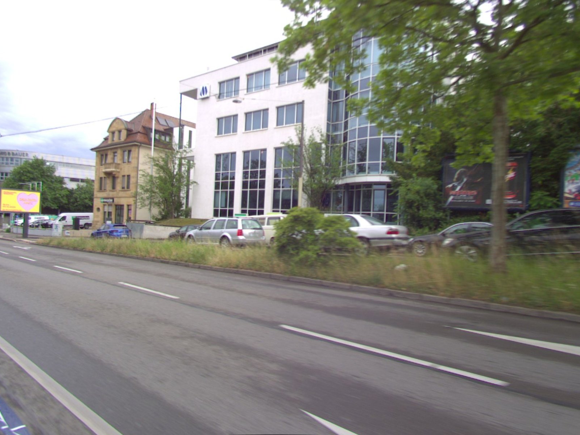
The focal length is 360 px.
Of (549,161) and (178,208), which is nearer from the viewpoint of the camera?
(549,161)

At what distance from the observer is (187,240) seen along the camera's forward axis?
52.5ft

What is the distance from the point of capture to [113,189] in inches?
1847

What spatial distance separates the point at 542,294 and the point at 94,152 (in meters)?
53.3

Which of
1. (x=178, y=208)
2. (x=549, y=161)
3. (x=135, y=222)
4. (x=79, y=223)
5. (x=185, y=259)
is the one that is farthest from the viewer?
(x=79, y=223)

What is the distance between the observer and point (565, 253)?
6.80 m

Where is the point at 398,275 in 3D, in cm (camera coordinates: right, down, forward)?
(258, 135, 873)

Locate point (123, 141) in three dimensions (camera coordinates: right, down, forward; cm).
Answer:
(-2145, -951, 4551)

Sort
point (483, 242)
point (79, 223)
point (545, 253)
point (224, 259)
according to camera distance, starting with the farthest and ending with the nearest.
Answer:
1. point (79, 223)
2. point (224, 259)
3. point (483, 242)
4. point (545, 253)

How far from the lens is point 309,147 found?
2487 cm

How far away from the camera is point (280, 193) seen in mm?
30014

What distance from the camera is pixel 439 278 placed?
25.7 ft

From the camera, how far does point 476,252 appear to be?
8635 millimetres

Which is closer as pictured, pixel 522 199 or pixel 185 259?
pixel 185 259

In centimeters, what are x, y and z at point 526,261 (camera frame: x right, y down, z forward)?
(481, 87, 756)

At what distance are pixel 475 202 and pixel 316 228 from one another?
11.5 meters

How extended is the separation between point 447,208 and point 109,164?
42965mm

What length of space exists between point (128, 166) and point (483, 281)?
44976 millimetres

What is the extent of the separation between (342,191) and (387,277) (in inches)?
811

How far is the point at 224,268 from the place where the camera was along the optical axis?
1222 centimetres

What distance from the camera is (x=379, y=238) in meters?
11.2

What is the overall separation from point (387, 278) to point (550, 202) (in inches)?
509

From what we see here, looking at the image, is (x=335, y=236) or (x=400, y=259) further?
(x=335, y=236)
